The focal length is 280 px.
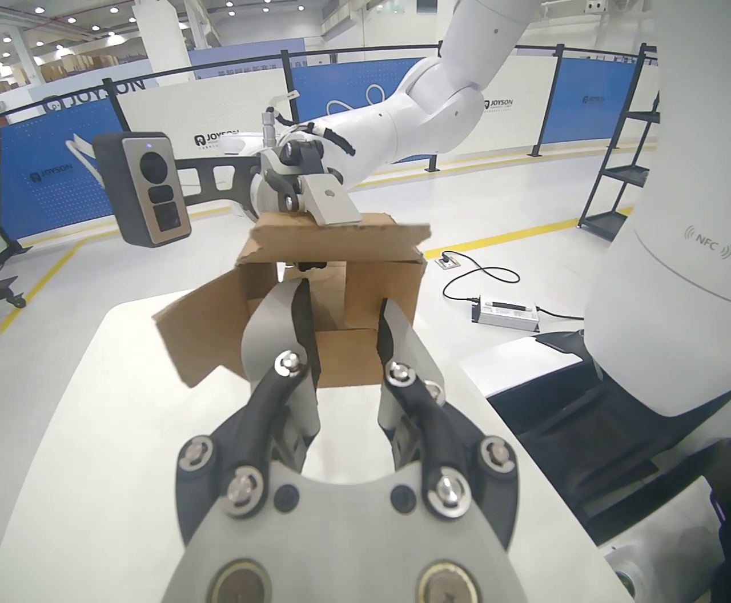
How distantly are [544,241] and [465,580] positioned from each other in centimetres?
224.8

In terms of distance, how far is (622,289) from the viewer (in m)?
0.29

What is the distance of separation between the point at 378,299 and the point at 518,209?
8.610 ft

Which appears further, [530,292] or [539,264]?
[539,264]

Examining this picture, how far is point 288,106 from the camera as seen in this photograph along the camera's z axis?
7.959 ft

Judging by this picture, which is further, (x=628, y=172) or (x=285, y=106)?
(x=285, y=106)

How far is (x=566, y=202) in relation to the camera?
2.25 m

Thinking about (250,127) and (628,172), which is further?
(250,127)

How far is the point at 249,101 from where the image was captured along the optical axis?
2321 millimetres

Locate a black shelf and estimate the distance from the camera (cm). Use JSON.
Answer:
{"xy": [622, 176], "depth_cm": 158.1}

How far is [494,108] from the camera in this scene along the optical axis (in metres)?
2.95

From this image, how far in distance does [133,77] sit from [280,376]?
328.9 centimetres

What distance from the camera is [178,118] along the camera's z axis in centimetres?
226.2

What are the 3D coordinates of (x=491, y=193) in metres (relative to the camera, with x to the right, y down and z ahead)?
(1.331, -1.052, 2.504)

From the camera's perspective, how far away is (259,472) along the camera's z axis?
0.198 ft

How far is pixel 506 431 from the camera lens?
329 millimetres

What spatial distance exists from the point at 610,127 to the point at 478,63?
15.999ft

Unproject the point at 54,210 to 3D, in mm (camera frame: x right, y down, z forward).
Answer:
(-2803, -916, 2381)
